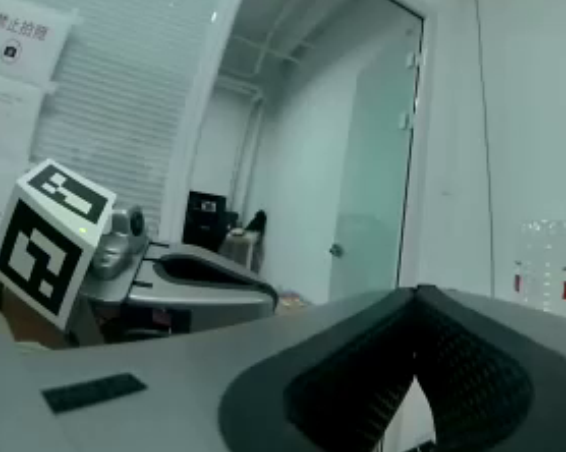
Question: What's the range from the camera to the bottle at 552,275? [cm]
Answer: About 70.8 centimetres

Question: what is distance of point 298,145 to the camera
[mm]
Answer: About 3563 millimetres

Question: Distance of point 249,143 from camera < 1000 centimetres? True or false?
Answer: True

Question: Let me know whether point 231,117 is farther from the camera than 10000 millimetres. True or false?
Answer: False

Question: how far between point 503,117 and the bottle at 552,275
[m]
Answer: About 0.777 metres

